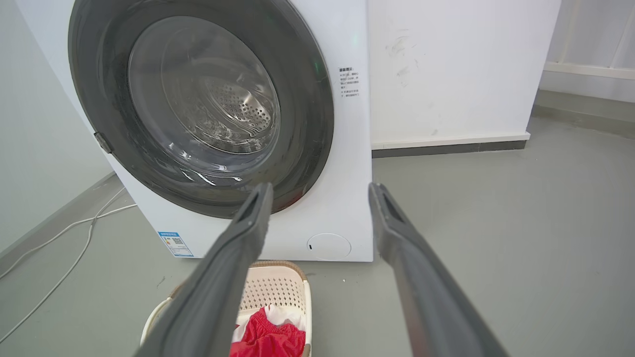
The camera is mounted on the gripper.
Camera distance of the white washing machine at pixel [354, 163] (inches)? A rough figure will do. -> 19 in.
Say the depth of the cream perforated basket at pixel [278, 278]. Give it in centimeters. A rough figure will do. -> 57 cm.
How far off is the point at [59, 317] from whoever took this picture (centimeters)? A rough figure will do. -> 68 cm.
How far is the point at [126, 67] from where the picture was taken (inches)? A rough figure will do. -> 18 in.
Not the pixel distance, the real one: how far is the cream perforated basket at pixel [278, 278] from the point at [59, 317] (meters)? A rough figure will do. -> 0.70 m.
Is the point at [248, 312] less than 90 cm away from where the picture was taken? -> Yes.
